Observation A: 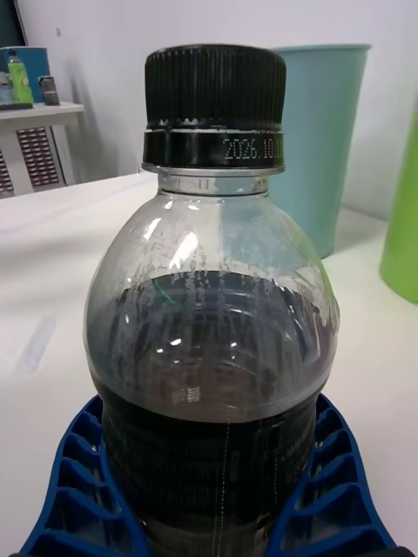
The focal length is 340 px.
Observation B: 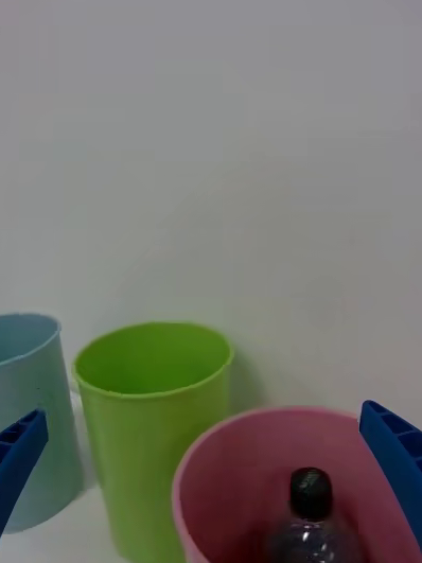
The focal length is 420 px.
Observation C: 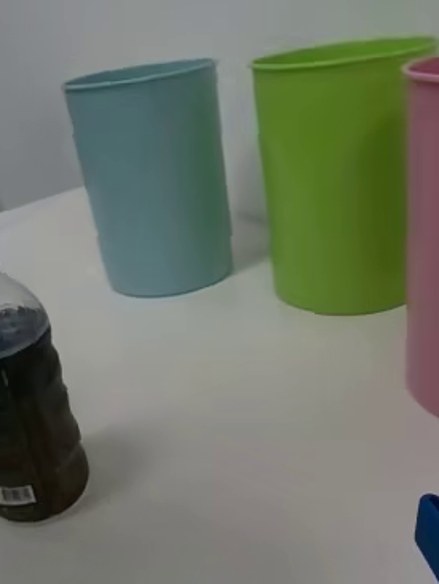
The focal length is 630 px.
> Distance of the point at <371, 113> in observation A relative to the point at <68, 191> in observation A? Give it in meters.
0.60 m
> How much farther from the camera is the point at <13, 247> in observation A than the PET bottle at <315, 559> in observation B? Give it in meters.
0.22 m
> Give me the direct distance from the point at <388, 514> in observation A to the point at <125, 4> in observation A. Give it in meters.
1.35 m
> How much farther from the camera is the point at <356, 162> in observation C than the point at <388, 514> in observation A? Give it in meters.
0.36 m
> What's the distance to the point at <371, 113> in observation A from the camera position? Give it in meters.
0.49 m
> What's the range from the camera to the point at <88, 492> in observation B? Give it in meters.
0.54 m
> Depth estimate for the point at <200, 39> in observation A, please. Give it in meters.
0.77 m
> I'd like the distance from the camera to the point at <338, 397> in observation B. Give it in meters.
0.42 m
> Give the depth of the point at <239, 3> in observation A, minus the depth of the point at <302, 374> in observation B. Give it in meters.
0.20 m
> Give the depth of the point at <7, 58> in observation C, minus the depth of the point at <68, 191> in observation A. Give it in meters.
0.54 m
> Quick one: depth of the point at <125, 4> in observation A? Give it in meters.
1.04 m
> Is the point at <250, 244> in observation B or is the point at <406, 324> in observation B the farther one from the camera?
the point at <250, 244> in observation B
